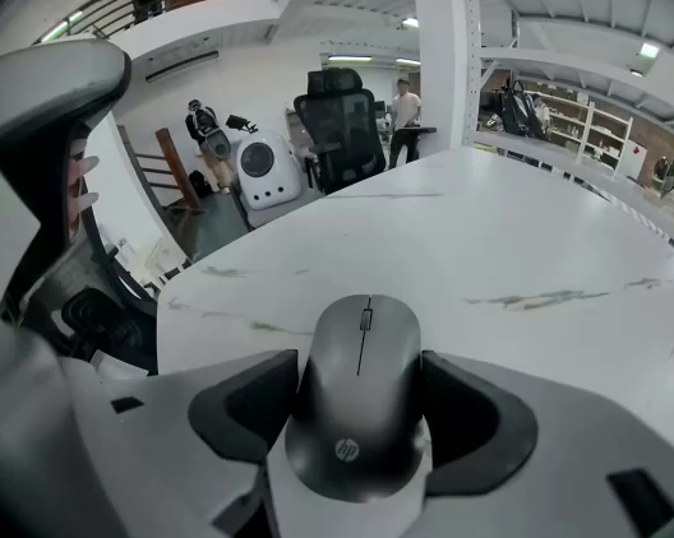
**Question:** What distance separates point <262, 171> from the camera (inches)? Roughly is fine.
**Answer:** Looks like 34 in.

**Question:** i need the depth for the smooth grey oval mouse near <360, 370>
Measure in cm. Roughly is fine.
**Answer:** Somewhere near 9 cm.

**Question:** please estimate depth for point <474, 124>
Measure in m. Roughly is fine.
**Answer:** Roughly 0.63 m.

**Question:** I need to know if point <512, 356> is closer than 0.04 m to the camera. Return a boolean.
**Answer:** false

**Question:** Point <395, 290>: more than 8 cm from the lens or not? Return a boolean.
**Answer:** true

